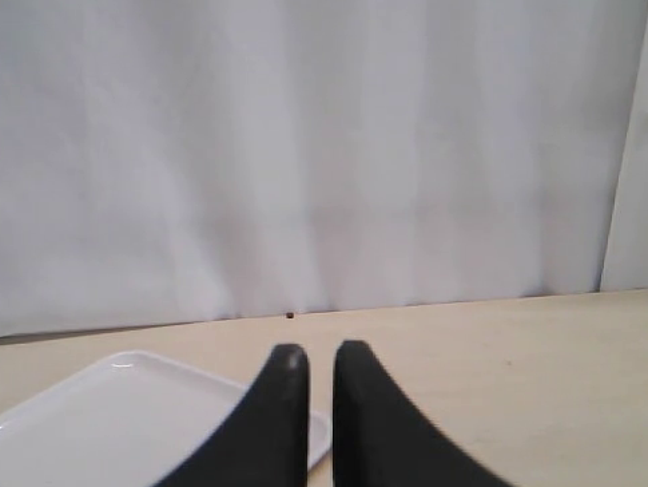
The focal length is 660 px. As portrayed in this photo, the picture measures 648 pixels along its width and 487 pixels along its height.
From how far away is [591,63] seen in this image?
25.39 inches

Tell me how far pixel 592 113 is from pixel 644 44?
0.247 ft

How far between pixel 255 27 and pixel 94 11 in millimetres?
143

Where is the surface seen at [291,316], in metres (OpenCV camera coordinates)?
(-0.034, 0.078, 0.701)

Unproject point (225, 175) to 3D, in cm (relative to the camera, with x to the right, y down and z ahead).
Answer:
(-9.8, -6.7, 64.5)

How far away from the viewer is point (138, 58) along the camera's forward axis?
59.6 cm

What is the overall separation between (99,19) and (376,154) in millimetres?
284

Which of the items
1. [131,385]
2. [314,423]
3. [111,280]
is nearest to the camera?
[314,423]

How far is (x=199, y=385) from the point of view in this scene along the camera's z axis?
0.571 meters

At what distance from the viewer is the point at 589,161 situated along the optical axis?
681mm

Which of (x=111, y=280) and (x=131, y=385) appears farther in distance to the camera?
(x=111, y=280)

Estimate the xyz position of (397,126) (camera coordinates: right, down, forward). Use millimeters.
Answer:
(72, -114, 647)

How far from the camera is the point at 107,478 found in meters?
0.462

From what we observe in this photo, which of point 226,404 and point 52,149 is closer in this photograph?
point 226,404

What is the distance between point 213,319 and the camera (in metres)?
0.694

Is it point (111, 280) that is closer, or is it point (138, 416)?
point (138, 416)

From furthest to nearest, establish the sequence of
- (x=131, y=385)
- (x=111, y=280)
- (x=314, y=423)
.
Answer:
(x=111, y=280)
(x=131, y=385)
(x=314, y=423)

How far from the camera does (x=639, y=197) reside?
700mm

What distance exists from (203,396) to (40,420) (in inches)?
5.14

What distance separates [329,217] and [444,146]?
13.4 cm

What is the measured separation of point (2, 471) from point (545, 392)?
1.391 ft

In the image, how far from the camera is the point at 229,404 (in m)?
0.546

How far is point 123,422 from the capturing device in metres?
0.526
